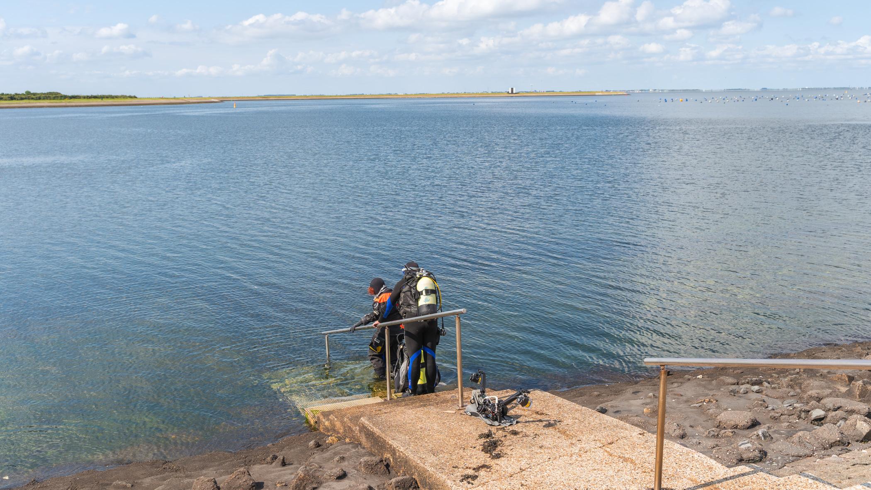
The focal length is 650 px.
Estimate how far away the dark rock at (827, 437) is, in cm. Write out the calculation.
Opposite edges: (817, 443), (841, 431)
True size ~ 28.9 cm
Size in the image = sqrt((841 - 817)**2 + (443 - 431)**2) = 27 px
Distance = focal length * true size / size in the image = 650 * 28.9 / 27 = 695.7 cm
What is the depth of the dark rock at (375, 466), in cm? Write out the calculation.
Opposite edges: (357, 466), (388, 468)
True size ~ 31.4 cm
Size in the image = sqrt((388 - 357)**2 + (468 - 466)**2) = 31 px
Distance = focal length * true size / size in the image = 650 * 31.4 / 31 = 658.4 cm
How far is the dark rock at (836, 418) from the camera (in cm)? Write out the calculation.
Opposite edges: (822, 420), (847, 416)
True size ~ 31.4 cm
Size in the image = sqrt((847 - 822)**2 + (420 - 416)**2) = 25 px
Distance = focal length * true size / size in the image = 650 * 31.4 / 25 = 816.4 cm
